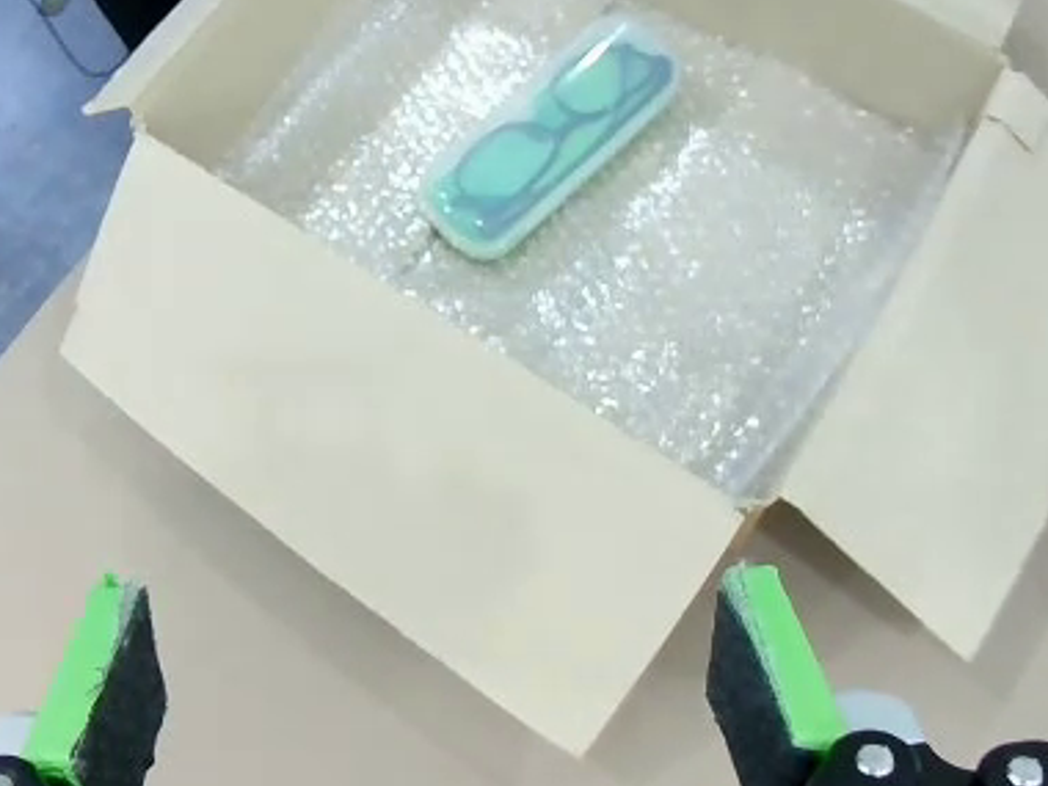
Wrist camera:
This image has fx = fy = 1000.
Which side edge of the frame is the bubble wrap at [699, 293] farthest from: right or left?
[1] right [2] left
2
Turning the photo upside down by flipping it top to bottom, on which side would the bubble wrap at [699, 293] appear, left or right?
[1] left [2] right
2
